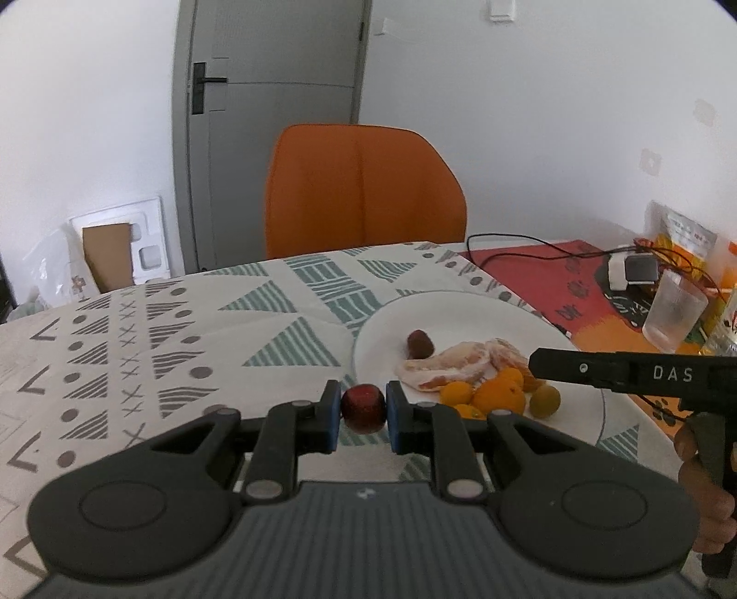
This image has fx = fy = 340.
From the camera's viewpoint, the farther of the surface at [579, 203] and the surface at [171, 503] is the surface at [579, 203].
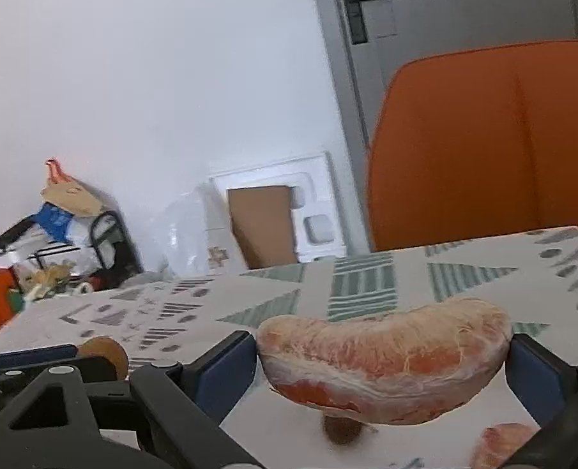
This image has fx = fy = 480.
From the camera's viewpoint, the farther of the surface at [27, 288] and the surface at [182, 78] is the surface at [27, 288].
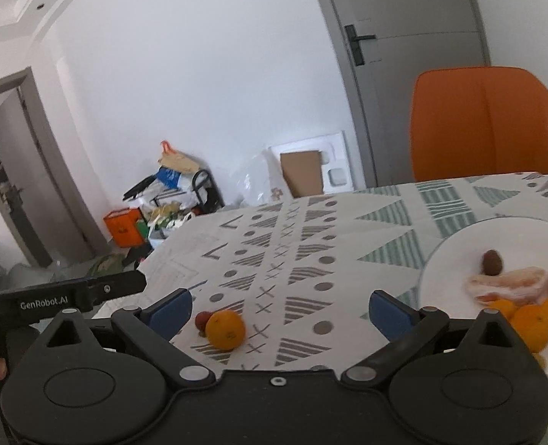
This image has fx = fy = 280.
From the camera's viewpoint, the farther of the surface at [68, 180] and the surface at [171, 186] is the surface at [68, 180].
